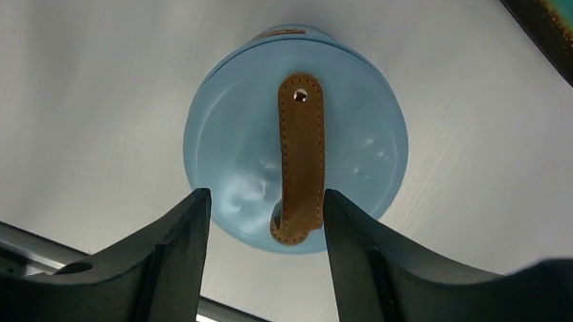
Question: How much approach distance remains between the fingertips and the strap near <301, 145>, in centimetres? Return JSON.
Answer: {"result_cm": 1.8}

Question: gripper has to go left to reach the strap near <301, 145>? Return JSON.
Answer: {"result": false}

